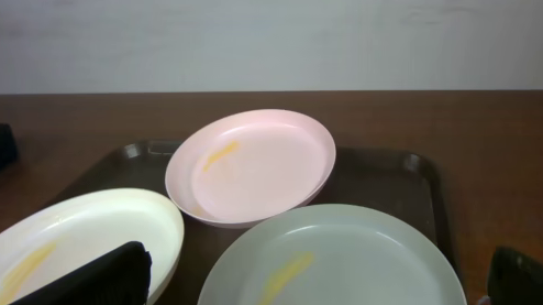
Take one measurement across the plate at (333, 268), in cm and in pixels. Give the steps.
Physical span ≈ 18.4 cm
Opposite edges: (213, 267), (450, 267)
Span in pixels = 450 - 213 = 237 px
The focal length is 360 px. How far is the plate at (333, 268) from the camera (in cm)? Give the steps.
Distance from the camera = focal length * physical span / span in pixels = 360 * 18.4 / 237 = 27.9 cm
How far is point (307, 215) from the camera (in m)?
0.331
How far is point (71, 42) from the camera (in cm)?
64.8
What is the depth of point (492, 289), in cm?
9.3
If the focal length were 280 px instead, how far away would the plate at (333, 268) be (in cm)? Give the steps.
Distance from the camera = focal length * physical span / span in pixels = 280 * 18.4 / 237 = 21.7 cm
